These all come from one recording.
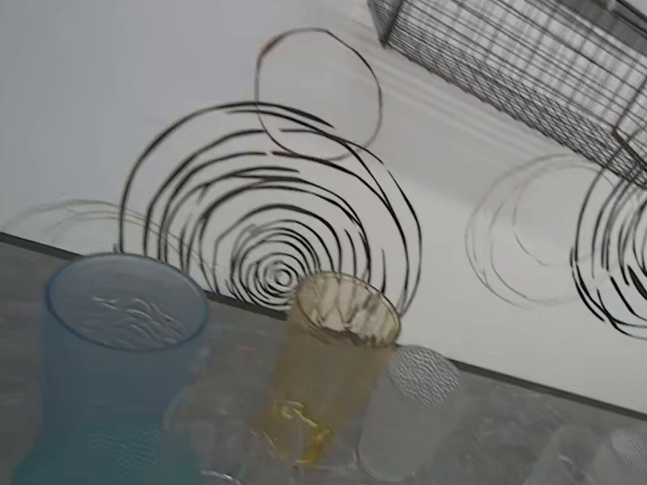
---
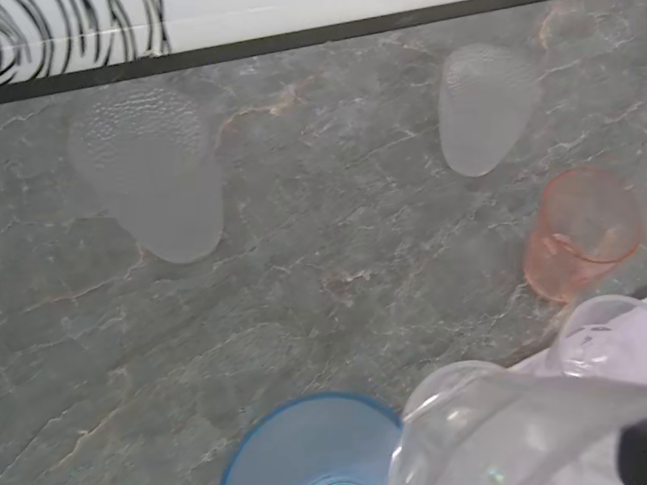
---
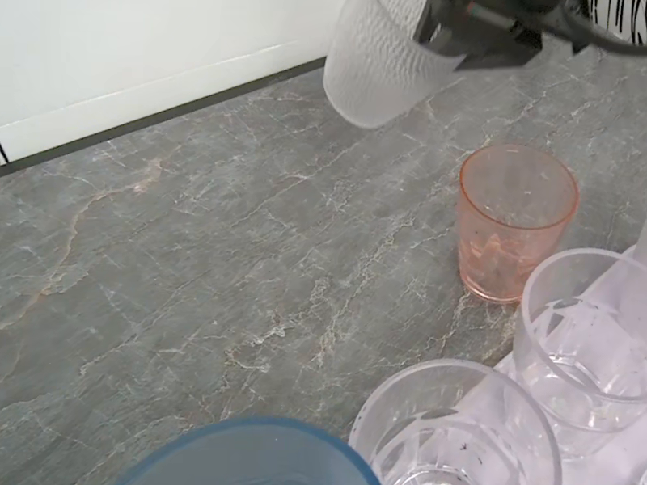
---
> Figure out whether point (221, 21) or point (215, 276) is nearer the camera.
Point (215, 276).
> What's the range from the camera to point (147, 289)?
38.6 cm.
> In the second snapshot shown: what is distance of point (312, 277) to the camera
42.1 cm.
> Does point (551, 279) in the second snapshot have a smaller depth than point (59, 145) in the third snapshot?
Yes.
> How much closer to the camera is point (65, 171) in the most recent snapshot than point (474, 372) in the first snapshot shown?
20.4 cm.
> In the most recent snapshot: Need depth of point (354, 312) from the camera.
36.0 cm.
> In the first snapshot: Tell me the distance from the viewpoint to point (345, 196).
59.9 cm.
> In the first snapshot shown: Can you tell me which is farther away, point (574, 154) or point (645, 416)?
Point (645, 416).
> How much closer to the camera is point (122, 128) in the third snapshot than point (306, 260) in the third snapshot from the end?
11.1 cm.
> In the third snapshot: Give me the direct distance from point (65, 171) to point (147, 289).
13.1 cm.
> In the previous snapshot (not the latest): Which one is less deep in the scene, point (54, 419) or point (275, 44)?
Point (54, 419).
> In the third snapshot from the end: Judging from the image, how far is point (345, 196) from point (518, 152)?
19.2 cm.
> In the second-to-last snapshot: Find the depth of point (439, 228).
43.7 cm.
